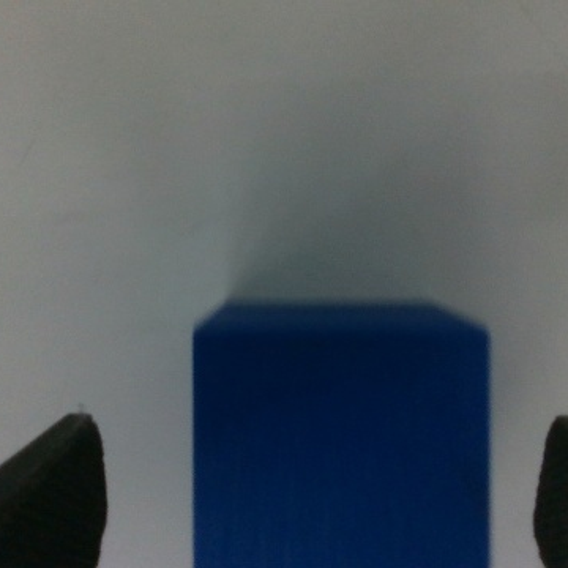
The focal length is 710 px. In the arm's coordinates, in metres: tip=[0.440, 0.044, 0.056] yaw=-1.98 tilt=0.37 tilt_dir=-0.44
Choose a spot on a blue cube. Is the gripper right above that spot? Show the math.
Blue cube: pixel (340, 434)
Spot straight below the gripper: (314, 480)
Gap right in the picture ~ 0.004 m
Gap up in the picture ~ 0.008 m
Picture right, in the arm's axes = (cos(yaw), sin(yaw)) = (cos(-1.98), sin(-1.98)) = (-0.398, -0.917)
Picture up, in the arm's axes = (-sin(yaw), cos(yaw)) = (0.917, -0.398)
Move = gap right * picture right + gap up * picture up = 0.004 * (-0.398, -0.917) + 0.008 * (0.917, -0.398) = (0.006, -0.007) m
New position = tip + move = (0.440, 0.044) + (0.006, -0.007) = (0.446, 0.037) m
Distance to move = sqrt(0.006**2 + (-0.007)**2) = 0.009 m
Lined up (within 0.02 m)? 0.009 < 0.02, so yes
